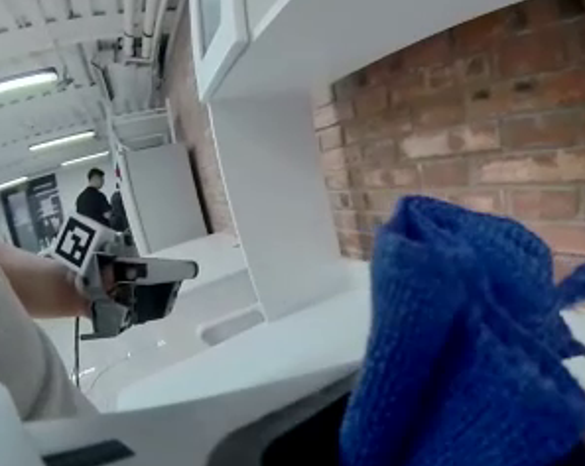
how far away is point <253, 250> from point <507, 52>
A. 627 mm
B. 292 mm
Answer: A. 627 mm
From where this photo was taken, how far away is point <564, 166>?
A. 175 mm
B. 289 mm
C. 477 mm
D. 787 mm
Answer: B. 289 mm
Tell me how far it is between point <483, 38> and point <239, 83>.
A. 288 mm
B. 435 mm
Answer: B. 435 mm
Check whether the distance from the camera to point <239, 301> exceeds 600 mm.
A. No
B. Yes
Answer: B. Yes
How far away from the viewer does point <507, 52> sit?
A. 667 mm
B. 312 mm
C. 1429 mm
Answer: B. 312 mm
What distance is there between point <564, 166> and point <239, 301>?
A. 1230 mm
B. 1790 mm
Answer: A. 1230 mm
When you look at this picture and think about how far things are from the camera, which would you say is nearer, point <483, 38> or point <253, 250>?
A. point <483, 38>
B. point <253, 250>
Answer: A. point <483, 38>
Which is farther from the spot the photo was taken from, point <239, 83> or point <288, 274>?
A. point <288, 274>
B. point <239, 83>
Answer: A. point <288, 274>
